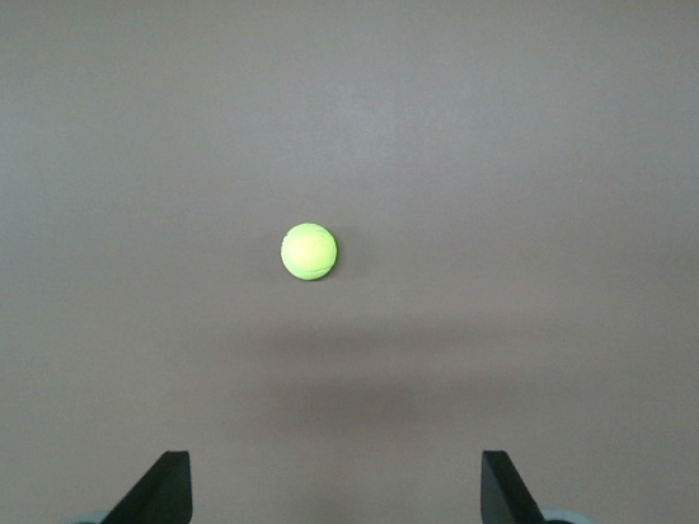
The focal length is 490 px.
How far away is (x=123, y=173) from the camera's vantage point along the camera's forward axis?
632 mm

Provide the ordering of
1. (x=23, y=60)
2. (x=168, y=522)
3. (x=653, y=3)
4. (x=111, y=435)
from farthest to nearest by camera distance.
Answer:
(x=111, y=435)
(x=23, y=60)
(x=653, y=3)
(x=168, y=522)

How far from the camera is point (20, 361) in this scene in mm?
672

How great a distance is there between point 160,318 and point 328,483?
31.3 centimetres

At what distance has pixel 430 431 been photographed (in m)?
0.638

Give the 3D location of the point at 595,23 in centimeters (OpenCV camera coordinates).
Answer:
(28.8, -27.9, 56.7)

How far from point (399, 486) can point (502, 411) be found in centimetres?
17.1

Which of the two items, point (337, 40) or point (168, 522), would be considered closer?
point (168, 522)

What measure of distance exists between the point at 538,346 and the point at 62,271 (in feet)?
2.042

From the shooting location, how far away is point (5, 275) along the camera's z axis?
66.0 centimetres

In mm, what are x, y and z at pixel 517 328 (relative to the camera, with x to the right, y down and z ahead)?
(214, 85, 614)

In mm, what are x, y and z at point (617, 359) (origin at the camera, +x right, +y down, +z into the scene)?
(341, 124, 608)

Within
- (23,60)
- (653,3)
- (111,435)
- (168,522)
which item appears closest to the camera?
(168,522)

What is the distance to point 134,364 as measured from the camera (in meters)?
0.660

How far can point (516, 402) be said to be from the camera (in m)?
0.625

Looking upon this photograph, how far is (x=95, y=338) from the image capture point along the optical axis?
660mm

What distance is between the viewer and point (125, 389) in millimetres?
665

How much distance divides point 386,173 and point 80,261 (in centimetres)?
41.2

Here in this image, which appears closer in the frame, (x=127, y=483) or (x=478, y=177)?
(x=478, y=177)

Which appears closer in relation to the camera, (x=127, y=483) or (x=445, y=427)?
(x=445, y=427)

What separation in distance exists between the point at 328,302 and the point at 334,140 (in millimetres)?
201

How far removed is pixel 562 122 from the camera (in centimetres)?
58.2

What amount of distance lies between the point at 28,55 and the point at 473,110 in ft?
1.806
